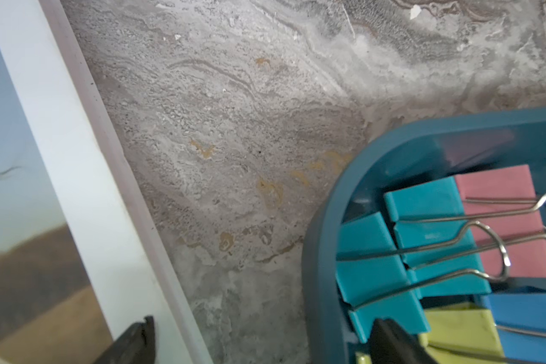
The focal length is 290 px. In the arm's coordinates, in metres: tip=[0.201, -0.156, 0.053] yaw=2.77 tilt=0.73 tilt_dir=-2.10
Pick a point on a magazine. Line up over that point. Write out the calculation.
Magazine: pixel (16, 264)
Going straight down, the gripper lands at: (252, 297)
Error right in the picture ≈ -0.081 m
Error up in the picture ≈ 0.018 m
Picture right, in the arm's axes = (cos(yaw), sin(yaw)) = (cos(2.77), sin(2.77)) = (-0.932, 0.363)
Picture up, in the arm's axes = (-sin(yaw), cos(yaw)) = (-0.363, -0.932)
Move = error right × picture right + error up × picture up = -0.081 × (-0.932, 0.363) + 0.018 × (-0.363, -0.932) = (0.069, -0.046) m
Goal = tip + move = (0.201, -0.156) + (0.069, -0.046) = (0.270, -0.202) m
Distance to move = √(0.069² + (-0.046)²) = 0.083 m
Lined up before the move (within 0.02 m)? 0.083 ≥ 0.02, so no
